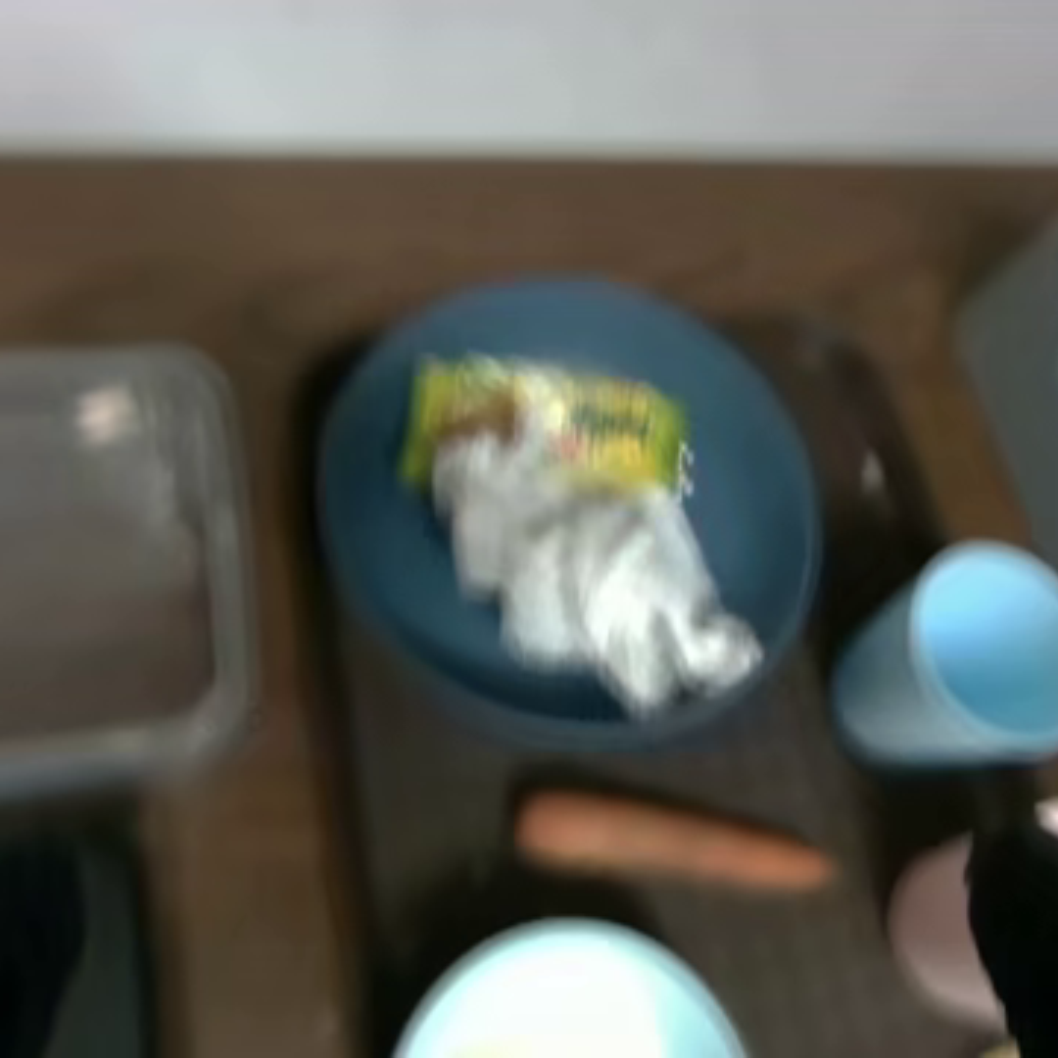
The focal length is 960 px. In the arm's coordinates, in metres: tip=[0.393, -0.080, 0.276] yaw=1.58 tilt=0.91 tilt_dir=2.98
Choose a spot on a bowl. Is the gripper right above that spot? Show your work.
Bowl: at (589, 324)
Where the gripper would land: (349, 946)
Error right in the picture ≈ 0.082 m
Error up in the picture ≈ 0.256 m
Picture right, in the arm's axes = (cos(yaw), sin(yaw)) = (cos(1.58), sin(1.58)) = (-0.009, 1.000)
Picture up, in the arm's axes = (-sin(yaw), cos(yaw)) = (-1.000, -0.009)
Move = error right × picture right + error up × picture up = 0.082 × (-0.009, 1.000) + 0.256 × (-1.000, -0.009) = (-0.257, 0.080) m
Target = tip + move = (0.393, -0.080) + (-0.257, 0.080) = (0.136, 0.000) m
Length of the move = √((-0.257)² + 0.080²) = 0.269 m
Lined up (within 0.02 m)? 0.269 ≥ 0.02, so no
